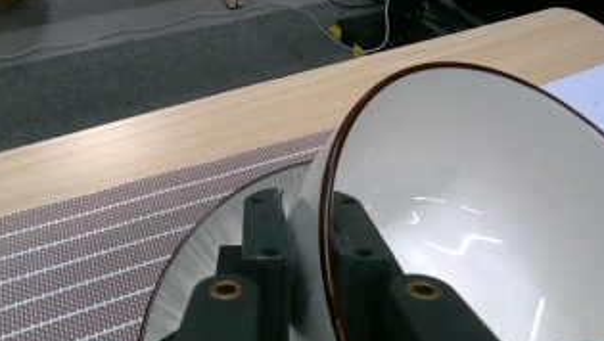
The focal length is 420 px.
Need the farther of the white bowl near <491, 242> and the surface at <208, 41> from the camera.
A) the white bowl near <491, 242>
B) the surface at <208, 41>
Answer: B)
Need the farther of the surface at <162, 251> and the surface at <169, 75> from the camera.
A) the surface at <169, 75>
B) the surface at <162, 251>
Answer: A)
Need the farther of the surface at <150, 2> and the surface at <162, 200> from the camera.
A) the surface at <162, 200>
B) the surface at <150, 2>
Answer: B)
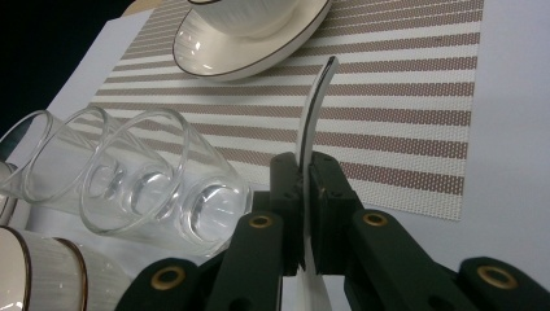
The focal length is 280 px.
Need the farther of the surface at <84, 259> and the white spoon near <313, 108> from the camera.
A) the surface at <84, 259>
B) the white spoon near <313, 108>
Answer: A)
Need the farther of the surface at <415, 110> and the surface at <494, 193> from the camera.
A) the surface at <415, 110>
B) the surface at <494, 193>
Answer: A)
Need the farther of the surface at <57, 219> and the surface at <444, 90> from the camera.
A) the surface at <444, 90>
B) the surface at <57, 219>
Answer: B)
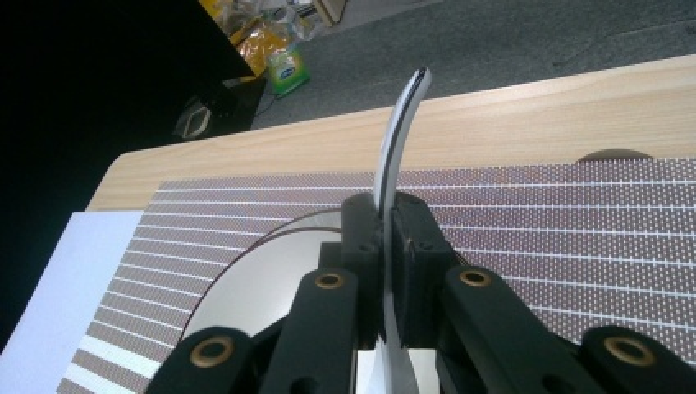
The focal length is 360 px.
Need the farther of the spoon near <398, 130> and the surface at <224, 133> from the camera.
A) the surface at <224, 133>
B) the spoon near <398, 130>
Answer: A)
Need the farther of the surface at <102, 186> and the surface at <128, 25> from the camera.
A) the surface at <128, 25>
B) the surface at <102, 186>
Answer: A)
Need the farther of the surface at <485, 100> and the surface at <51, 276> from the camera.
A) the surface at <485, 100>
B) the surface at <51, 276>
Answer: B)
